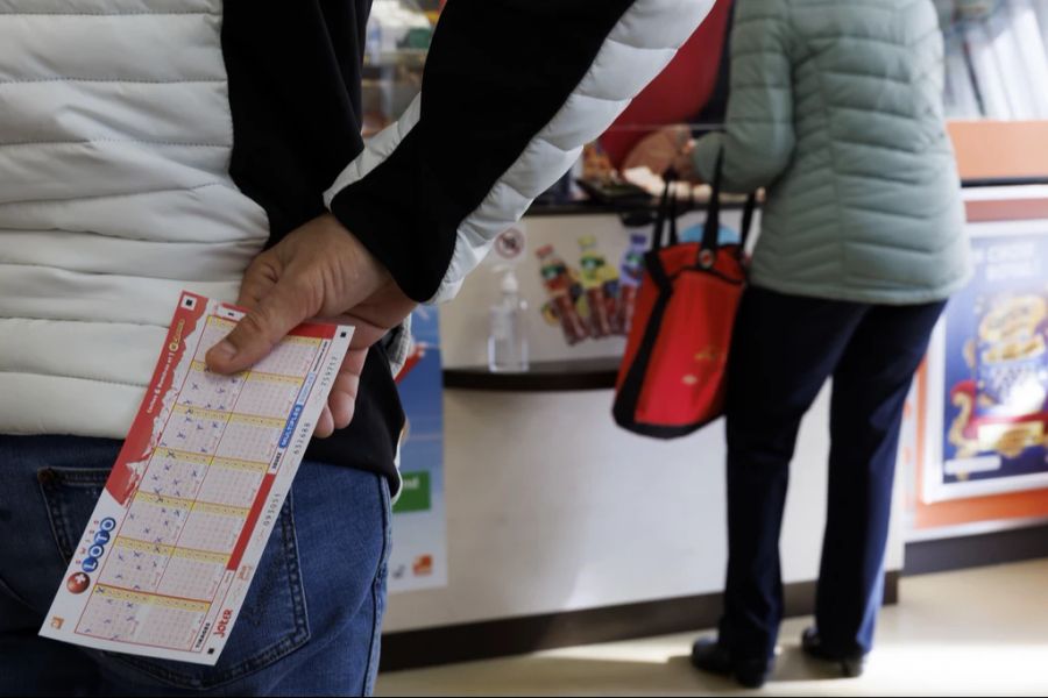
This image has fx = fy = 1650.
1. Measure the width of the plastic bottle with pump at [508, 327] from the image. Give it in cm. Roughly is fine. Don't use digits.
eight centimetres
2. How long is the plastic bottle with pump at [508, 327] from one end to the other? Give it in cm. Roughly is fine. Don't use digits.
twenty-four centimetres
3. What's the biggest dimension of the red handbag at [682, 326]? Give it in cm. Roughly is fine. Don't use digits.
fifty-eight centimetres
4. Looking at the dark navy trousers at [857, 455], how wide is it? Give it in cm. Roughly is fine. Don't use digits.
thirty-five centimetres
